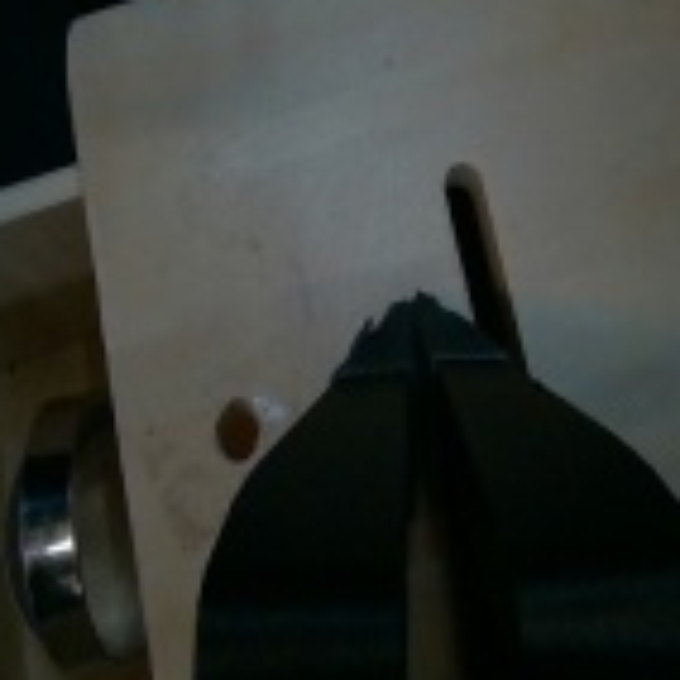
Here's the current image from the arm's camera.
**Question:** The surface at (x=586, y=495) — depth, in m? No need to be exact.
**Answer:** 0.08 m

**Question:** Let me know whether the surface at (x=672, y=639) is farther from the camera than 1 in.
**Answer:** Yes

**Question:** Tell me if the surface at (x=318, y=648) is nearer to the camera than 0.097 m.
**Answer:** Yes

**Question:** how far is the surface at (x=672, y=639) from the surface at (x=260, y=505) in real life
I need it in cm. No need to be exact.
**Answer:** 4 cm

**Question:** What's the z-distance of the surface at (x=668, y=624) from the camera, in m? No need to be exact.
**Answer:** 0.07 m

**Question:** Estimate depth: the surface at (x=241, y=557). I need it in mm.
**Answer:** 77 mm

